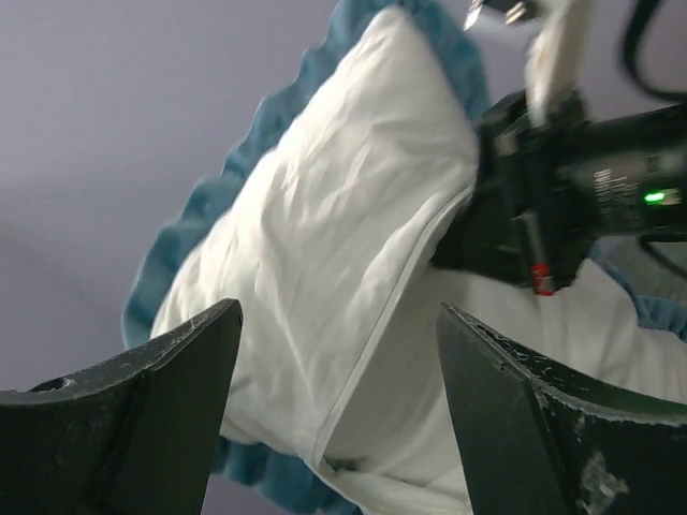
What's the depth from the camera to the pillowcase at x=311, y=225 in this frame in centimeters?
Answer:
It's roughly 27.2 cm from the lens.
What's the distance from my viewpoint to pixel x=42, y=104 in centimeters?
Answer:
That's 55.4 cm.
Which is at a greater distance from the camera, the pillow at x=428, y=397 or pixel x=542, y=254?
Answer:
Farther: the pillow at x=428, y=397
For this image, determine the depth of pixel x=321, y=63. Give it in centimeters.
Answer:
I'd say 37.4 cm.
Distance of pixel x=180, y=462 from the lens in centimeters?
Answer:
Somewhere near 10.1 cm.
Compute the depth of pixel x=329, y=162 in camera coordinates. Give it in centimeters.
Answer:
Approximately 27.9 cm.
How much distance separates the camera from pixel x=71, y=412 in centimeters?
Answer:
Maybe 6.1 cm.
